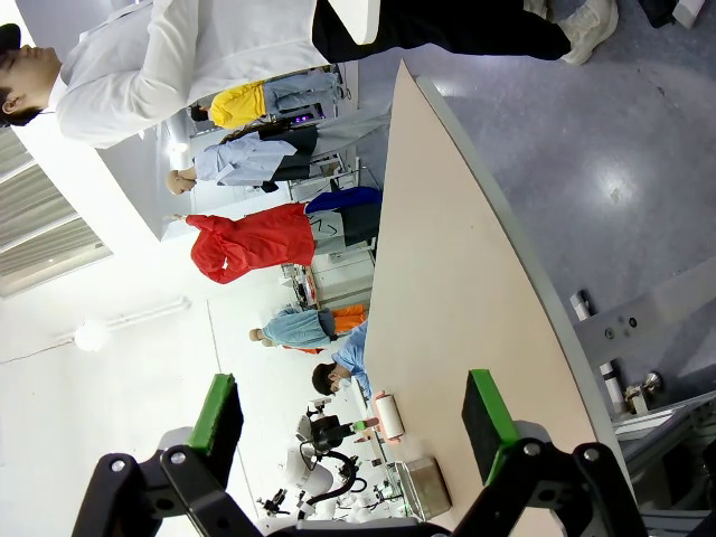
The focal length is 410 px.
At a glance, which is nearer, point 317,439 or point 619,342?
point 619,342

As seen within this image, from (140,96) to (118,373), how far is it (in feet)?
15.935

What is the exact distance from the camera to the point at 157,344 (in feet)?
15.619

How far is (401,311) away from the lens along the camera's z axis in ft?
2.141

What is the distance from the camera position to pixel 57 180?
309.0 cm

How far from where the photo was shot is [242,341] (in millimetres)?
5085

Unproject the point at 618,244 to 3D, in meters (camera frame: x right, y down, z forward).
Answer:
(0.783, -0.092, 1.057)

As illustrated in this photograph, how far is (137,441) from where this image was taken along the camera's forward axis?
13.344 feet

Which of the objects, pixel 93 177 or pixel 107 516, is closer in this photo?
pixel 107 516

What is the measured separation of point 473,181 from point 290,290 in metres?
5.342

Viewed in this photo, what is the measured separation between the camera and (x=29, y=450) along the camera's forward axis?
3.516m

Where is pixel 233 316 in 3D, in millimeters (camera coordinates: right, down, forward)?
(-1696, 552, 5233)

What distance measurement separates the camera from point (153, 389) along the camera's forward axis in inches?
175.07

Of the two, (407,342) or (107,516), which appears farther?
(407,342)

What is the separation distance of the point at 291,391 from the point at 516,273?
4947mm

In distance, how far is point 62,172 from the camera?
3.040 meters

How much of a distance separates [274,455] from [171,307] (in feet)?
7.610

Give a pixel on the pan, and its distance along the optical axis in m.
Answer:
(425, 488), 0.635 m

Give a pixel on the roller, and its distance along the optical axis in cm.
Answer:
[391, 415], 94.2 cm

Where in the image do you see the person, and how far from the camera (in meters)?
[203, 50], 0.716 meters
